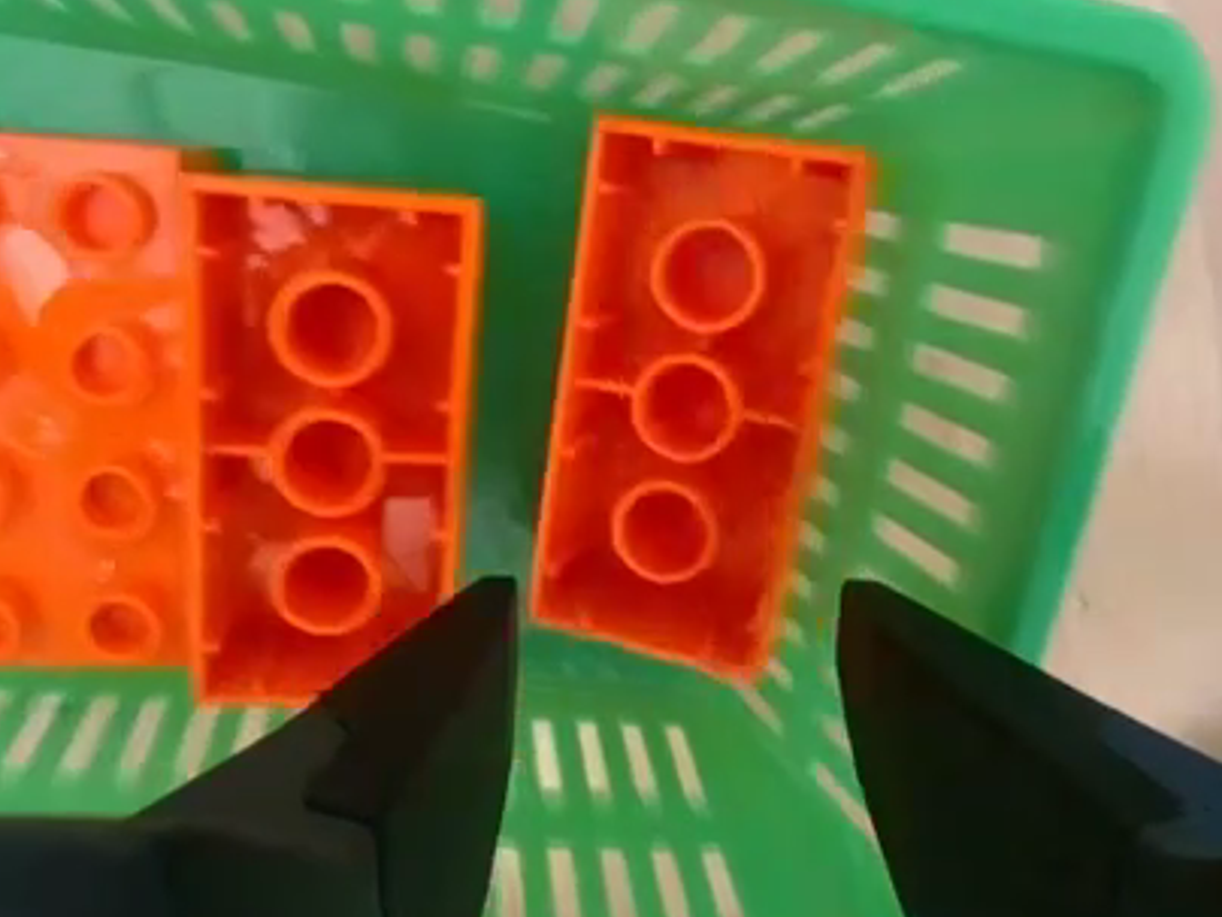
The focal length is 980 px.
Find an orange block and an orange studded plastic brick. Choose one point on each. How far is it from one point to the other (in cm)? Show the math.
Orange block: pixel (718, 213), depth ~ 11.3 cm
Orange studded plastic brick: pixel (25, 222), depth ~ 11.1 cm
Gap across the image ~ 7.9 cm
Depth gap = 11.3 - 11.1 = 0.2 cm
Total distance = sqrt(gap across the image**2 + depth gap**2) = sqrt(7.9**2 + 0.2**2) = 7.9 cm
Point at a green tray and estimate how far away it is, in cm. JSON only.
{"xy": [370, 37], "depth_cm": 11.6}
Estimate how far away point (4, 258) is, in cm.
11.1
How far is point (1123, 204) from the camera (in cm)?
9.4
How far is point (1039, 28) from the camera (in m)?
0.087
